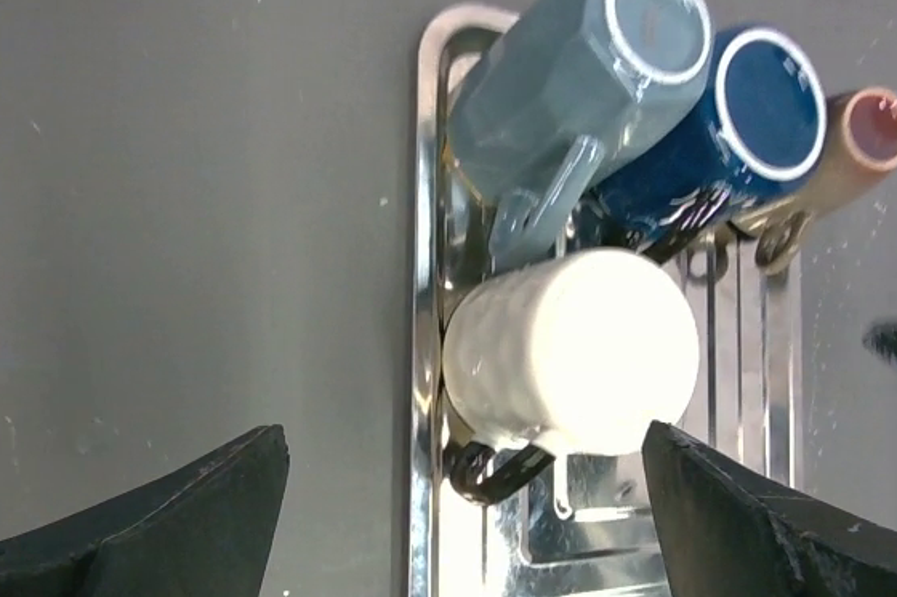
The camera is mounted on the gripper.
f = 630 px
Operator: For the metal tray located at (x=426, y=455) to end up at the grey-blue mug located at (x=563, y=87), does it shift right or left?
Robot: right
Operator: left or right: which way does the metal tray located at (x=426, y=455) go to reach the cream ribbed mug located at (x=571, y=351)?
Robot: right
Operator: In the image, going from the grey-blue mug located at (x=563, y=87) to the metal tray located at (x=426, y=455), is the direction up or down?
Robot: down
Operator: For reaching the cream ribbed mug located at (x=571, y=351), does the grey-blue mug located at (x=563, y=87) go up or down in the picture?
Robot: down
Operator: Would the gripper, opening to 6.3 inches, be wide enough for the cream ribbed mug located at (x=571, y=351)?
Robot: yes
